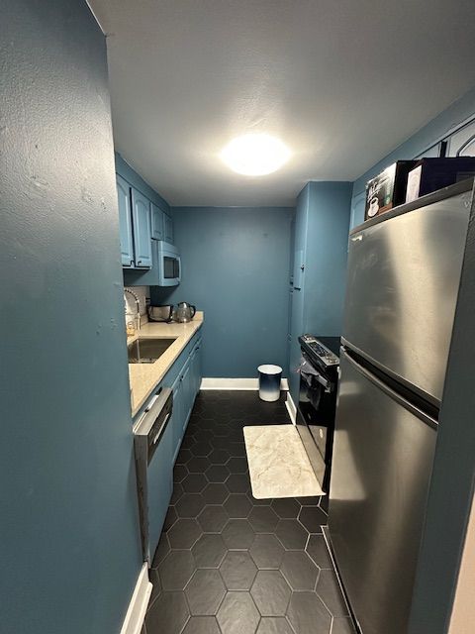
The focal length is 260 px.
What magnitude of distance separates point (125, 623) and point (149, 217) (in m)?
2.56

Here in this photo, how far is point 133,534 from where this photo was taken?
1.14 meters

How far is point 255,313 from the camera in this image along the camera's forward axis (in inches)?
136

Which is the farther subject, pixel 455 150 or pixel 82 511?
pixel 455 150

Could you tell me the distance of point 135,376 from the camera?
4.82ft

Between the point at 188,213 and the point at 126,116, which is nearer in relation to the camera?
the point at 126,116

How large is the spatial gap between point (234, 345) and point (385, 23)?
3.03 metres

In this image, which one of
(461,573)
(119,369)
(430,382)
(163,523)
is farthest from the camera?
(163,523)

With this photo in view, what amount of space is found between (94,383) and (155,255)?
1.90m

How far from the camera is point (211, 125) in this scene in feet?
4.69

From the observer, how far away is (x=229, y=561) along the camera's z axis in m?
1.40

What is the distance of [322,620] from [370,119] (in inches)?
95.5

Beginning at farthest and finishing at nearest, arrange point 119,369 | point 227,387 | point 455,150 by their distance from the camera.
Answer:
1. point 227,387
2. point 455,150
3. point 119,369

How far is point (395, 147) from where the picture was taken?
1.67 m

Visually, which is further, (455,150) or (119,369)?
(455,150)

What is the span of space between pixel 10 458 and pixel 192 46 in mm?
1348

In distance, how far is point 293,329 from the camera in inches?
117

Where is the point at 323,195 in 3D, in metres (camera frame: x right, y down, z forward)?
(0.78, -1.10, 2.36)

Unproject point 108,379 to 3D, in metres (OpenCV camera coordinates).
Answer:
(-0.45, 0.22, 0.91)

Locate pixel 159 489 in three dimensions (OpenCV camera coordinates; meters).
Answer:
(-0.43, 0.95, 1.44)

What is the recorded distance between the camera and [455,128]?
122cm

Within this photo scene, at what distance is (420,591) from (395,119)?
1.91 m

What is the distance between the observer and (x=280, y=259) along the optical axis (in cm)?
333
